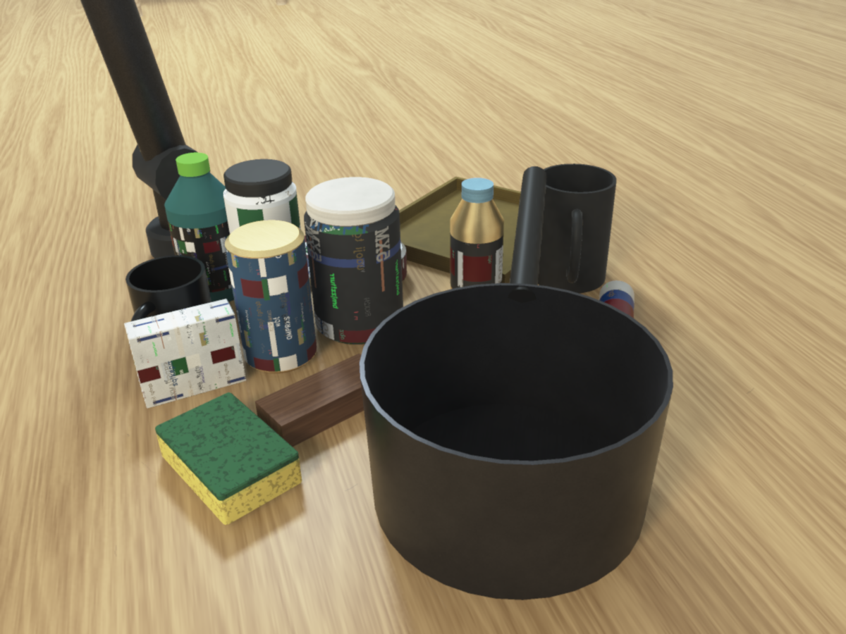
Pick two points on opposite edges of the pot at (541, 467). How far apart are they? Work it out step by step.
Physical size: about 22.7 cm
Edge pixels: (427, 297), (611, 571)
Size in the image = sqrt((611 - 427)^2 + (571 - 297)^2) = 330 px
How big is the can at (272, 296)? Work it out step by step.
Physical size: about 13.3 cm
Edge pixels: (261, 220), (283, 372)
Size in the image = sqrt((283 - 261)^2 + (372 - 220)^2) = 154 px
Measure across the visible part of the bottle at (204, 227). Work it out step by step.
Physical size: about 5.6 cm
Edge pixels: (169, 231), (228, 225)
Size in the image = sqrt((228 - 169)^2 + (231 - 225)^2) = 59 px
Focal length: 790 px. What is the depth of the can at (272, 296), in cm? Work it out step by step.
Depth = focal length * physical size / size in the image = 790 * 13.3 / 154 = 68.2 cm
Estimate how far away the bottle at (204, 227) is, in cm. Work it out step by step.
Depth = focal length * physical size / size in the image = 790 * 5.6 / 59 = 75.0 cm
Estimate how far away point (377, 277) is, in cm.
70.1
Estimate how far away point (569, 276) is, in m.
0.766
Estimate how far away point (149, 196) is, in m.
1.049
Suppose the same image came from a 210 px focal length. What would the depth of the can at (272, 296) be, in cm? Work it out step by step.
Depth = focal length * physical size / size in the image = 210 * 13.3 / 154 = 18.1 cm
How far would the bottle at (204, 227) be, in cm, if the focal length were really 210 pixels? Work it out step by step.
Depth = focal length * physical size / size in the image = 210 * 5.6 / 59 = 19.9 cm
